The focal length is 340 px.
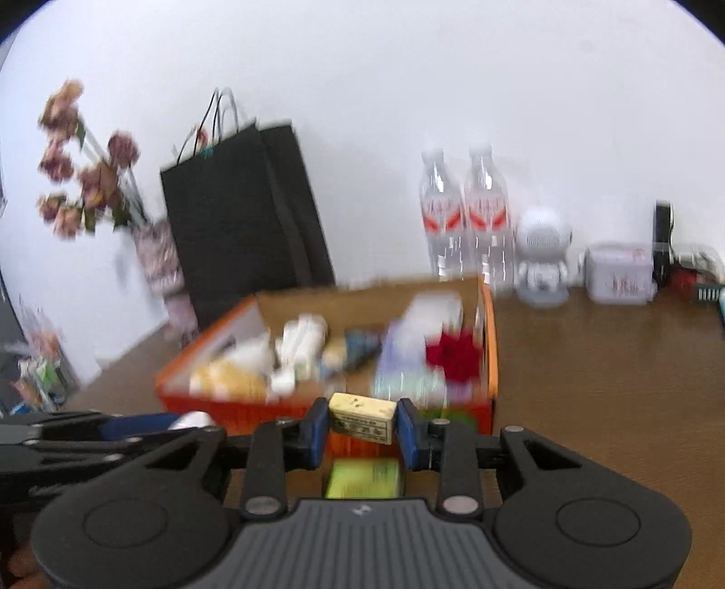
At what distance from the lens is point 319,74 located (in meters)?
0.431

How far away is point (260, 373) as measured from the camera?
0.392 metres

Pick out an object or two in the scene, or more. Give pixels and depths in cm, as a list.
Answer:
- white robot-shaped speaker (543, 254): 41.4 cm
- small yellowish block (361, 417): 13.0 cm
- tabletop (612, 363): 29.1 cm
- box (492, 345): 25.3 cm
- green packet (365, 478): 22.7 cm

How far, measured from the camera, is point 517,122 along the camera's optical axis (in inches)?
15.38

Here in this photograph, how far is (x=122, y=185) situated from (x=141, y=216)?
8.0cm

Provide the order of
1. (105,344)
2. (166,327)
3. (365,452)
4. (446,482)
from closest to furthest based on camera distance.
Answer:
(446,482), (365,452), (166,327), (105,344)

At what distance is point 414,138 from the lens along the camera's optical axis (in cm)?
45.2

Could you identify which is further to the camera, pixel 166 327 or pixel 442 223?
pixel 166 327

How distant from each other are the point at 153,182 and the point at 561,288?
0.856 meters

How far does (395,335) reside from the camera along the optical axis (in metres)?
0.370

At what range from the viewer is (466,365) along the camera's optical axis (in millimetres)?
309

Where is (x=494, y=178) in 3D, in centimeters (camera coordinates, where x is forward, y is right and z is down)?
(40.9, 17.8, -20.3)

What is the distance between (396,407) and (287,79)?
0.566 m

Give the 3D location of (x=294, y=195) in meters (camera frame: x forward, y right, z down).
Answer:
(0.495, -0.111, -0.205)

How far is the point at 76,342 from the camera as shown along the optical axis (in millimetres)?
1165

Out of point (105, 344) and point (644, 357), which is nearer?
point (644, 357)

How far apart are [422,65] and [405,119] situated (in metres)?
0.096

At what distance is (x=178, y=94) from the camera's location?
49.7cm
